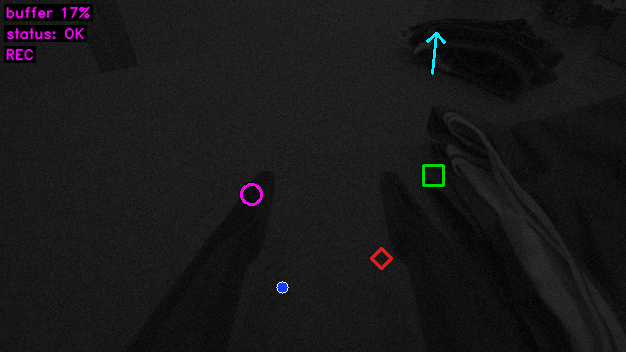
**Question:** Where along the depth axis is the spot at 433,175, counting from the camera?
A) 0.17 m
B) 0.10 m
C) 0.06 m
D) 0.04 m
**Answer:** A

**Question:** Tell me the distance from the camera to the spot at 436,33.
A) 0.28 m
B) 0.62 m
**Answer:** A

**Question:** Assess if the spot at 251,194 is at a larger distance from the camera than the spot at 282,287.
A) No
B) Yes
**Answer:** A

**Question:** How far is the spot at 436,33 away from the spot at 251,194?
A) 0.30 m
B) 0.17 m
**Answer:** A

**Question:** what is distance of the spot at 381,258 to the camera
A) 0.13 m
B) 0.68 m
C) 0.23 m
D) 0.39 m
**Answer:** A

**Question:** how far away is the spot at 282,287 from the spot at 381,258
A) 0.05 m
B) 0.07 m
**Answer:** A

